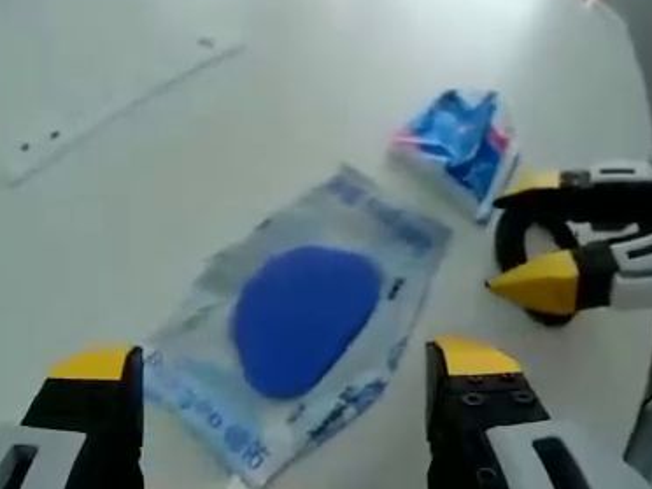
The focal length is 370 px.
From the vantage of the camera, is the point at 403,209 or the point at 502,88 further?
the point at 502,88

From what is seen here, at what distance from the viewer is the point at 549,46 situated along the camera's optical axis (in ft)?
1.757

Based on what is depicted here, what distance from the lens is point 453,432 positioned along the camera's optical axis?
79 millimetres

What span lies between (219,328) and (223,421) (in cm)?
5.8

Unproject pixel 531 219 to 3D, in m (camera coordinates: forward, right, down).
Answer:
(0.313, 0.195, -0.016)

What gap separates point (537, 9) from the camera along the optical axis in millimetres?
636

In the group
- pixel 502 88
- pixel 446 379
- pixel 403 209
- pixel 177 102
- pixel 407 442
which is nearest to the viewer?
pixel 446 379

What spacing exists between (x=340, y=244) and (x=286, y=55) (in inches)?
9.35

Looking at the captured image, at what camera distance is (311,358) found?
0.220 m

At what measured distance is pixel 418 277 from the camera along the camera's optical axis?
26.0 centimetres

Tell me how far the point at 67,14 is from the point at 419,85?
19.78 inches

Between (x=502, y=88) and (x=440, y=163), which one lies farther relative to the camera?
(x=502, y=88)

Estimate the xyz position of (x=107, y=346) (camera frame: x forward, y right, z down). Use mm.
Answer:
(206, -138, 71)

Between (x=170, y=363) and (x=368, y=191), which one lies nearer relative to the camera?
(x=170, y=363)

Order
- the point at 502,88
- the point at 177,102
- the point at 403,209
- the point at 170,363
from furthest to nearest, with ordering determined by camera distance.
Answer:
the point at 502,88
the point at 177,102
the point at 403,209
the point at 170,363

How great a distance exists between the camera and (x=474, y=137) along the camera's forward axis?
314mm

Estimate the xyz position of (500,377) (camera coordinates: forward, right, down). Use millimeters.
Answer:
(94, 50, 39)

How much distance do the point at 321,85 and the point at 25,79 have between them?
0.351m

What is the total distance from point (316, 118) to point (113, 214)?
197 millimetres

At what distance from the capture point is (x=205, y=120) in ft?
1.002

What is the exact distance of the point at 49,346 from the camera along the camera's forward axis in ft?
0.636

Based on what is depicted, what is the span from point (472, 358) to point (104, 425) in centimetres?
9.9

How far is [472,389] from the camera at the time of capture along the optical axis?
0.090 m
